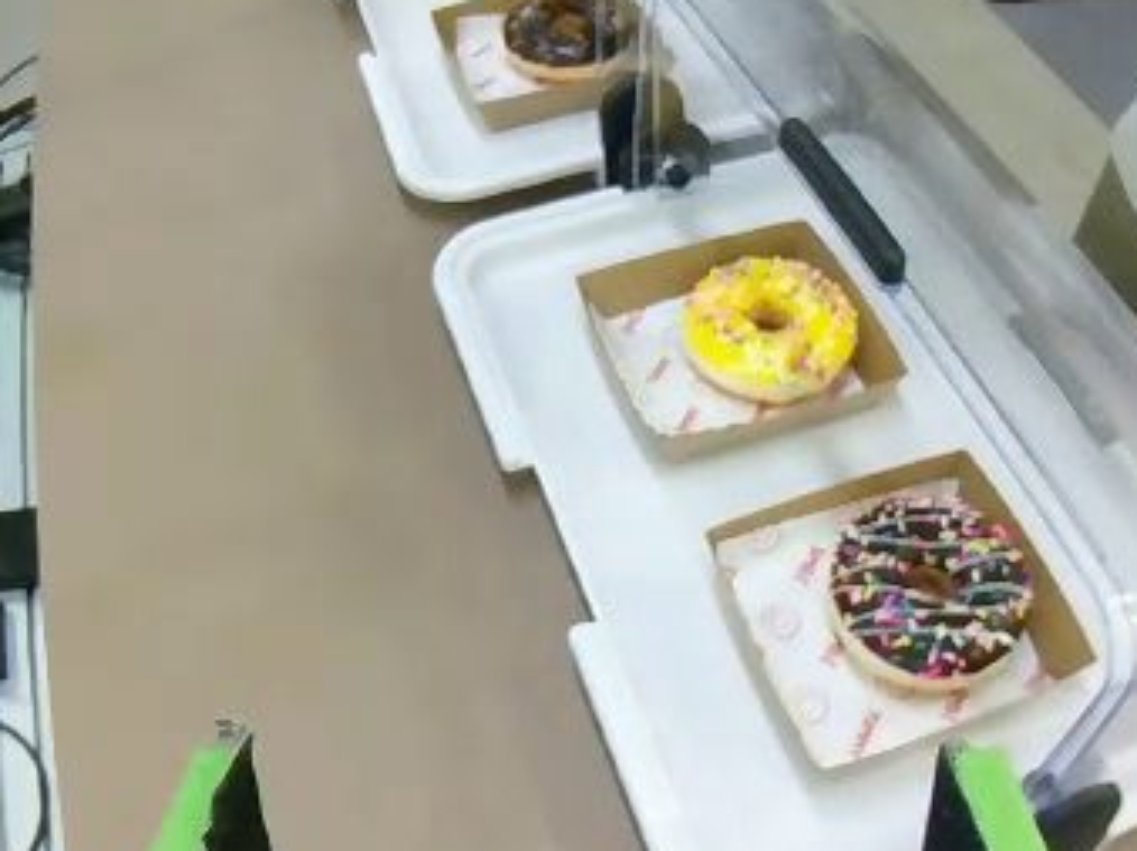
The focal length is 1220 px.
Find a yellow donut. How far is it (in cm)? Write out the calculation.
Pixel: (775, 327)
Endpoints: (687, 329), (856, 329)
Span in the image = 856 − 687 = 169 px
Actual span ≈ 9.0 cm
Distance from the camera = focal length × actual span ÷ span in the image = 1220 × 9.0 ÷ 169 = 65.0 cm
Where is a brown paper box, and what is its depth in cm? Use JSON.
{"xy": [617, 290], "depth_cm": 68.2}
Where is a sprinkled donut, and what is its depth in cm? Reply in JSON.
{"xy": [930, 580], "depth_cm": 52.6}
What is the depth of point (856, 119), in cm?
51.6
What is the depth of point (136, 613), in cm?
59.8
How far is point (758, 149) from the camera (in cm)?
75.1
